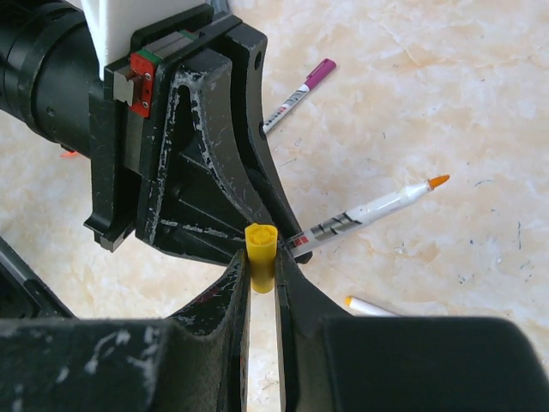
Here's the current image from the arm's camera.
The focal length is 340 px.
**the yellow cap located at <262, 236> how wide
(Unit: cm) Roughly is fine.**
1 centimeter

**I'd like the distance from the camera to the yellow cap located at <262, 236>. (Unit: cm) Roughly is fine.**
13 centimeters

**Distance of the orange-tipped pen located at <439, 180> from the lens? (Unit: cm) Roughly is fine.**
13 centimeters

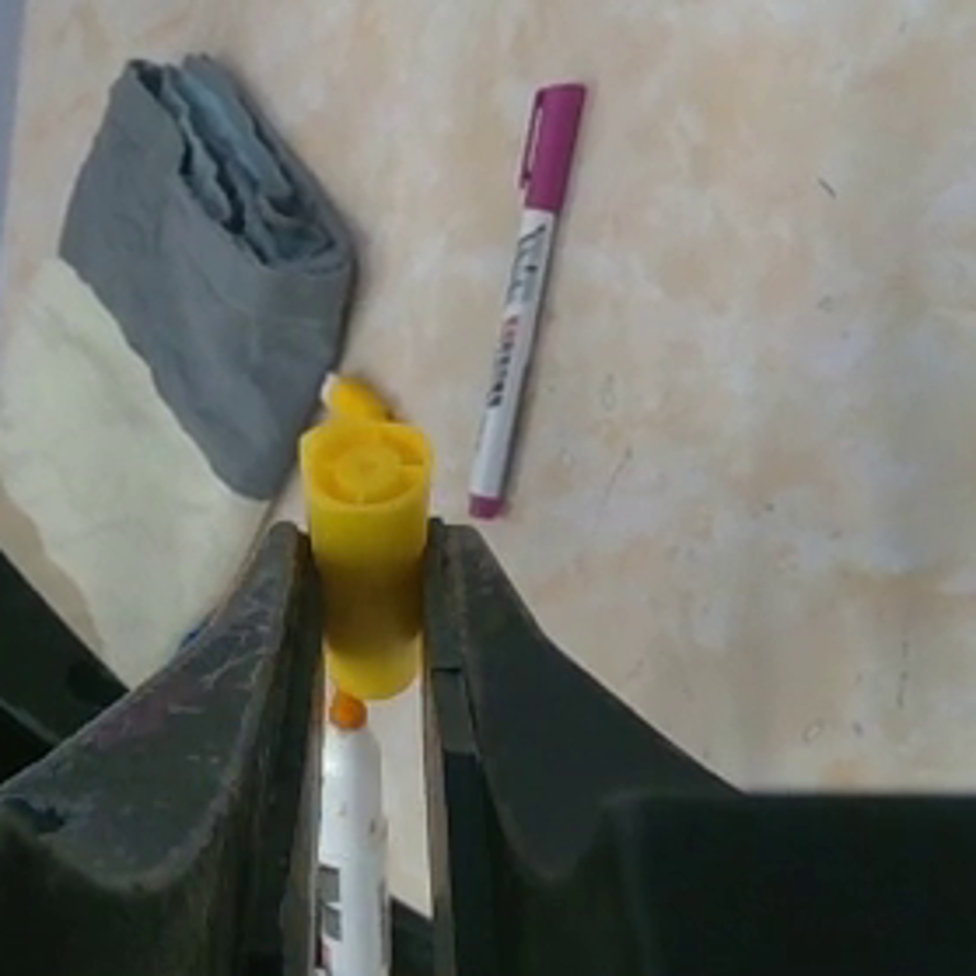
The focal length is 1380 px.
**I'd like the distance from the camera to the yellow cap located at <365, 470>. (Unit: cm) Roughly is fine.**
13 centimeters

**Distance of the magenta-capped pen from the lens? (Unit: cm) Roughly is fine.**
43 centimeters

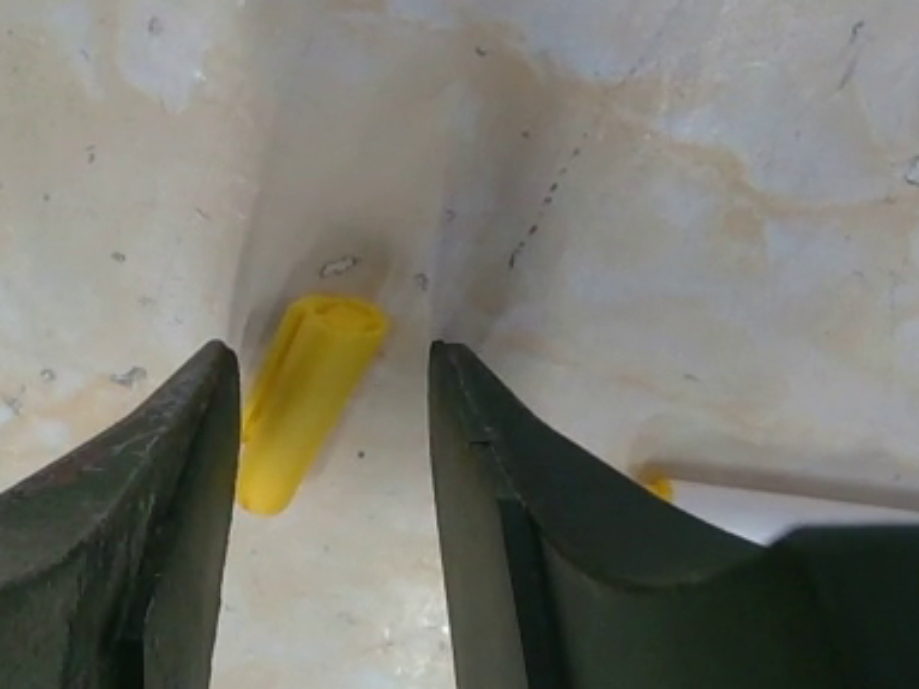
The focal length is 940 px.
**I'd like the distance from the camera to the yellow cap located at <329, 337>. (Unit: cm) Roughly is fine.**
14 centimeters

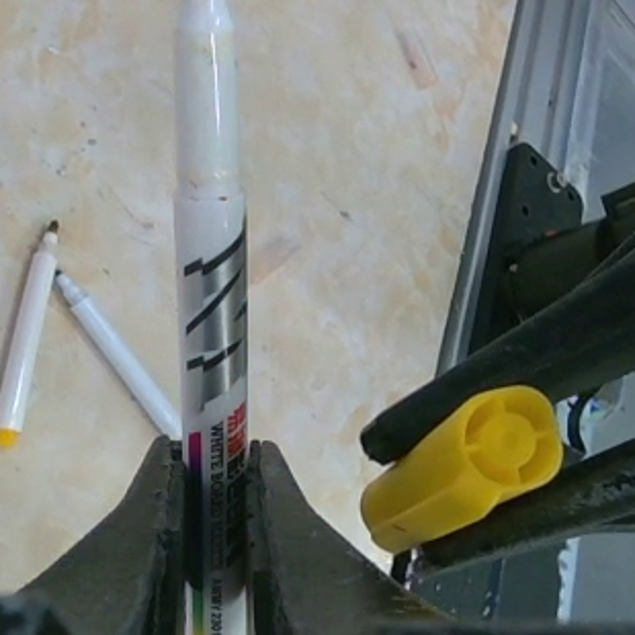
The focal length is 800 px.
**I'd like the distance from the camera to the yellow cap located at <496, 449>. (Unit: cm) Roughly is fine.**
9 centimeters

